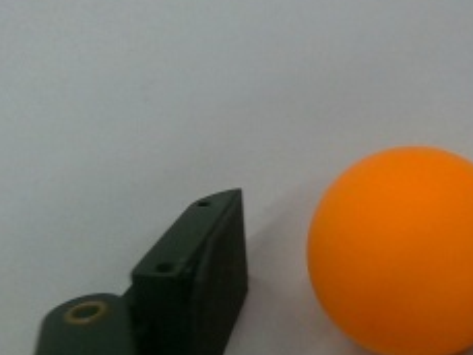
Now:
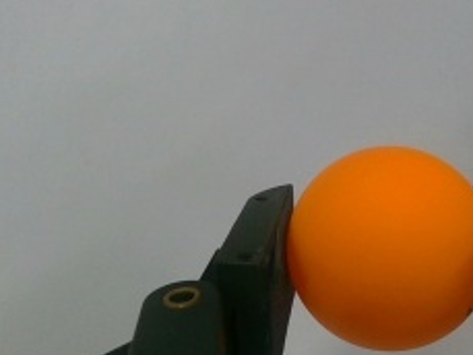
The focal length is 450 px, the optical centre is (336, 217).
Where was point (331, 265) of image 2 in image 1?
moved
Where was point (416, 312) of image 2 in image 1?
moved
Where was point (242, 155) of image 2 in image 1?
[416, 121]
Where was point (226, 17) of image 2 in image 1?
out of view
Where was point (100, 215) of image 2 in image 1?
[137, 196]
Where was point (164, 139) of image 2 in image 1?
[279, 79]
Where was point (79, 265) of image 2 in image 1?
[73, 284]
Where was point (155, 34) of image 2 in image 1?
out of view
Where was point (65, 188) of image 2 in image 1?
[97, 142]
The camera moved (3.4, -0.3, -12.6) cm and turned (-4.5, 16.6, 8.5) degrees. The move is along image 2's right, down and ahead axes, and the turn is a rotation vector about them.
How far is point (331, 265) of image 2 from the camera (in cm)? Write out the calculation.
In image 1: it moved, so can't triangulate
Depth by eye ~ 8.5 cm
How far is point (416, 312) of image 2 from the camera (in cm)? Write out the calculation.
In image 1: it moved, so can't triangulate
Depth by eye ~ 8.4 cm
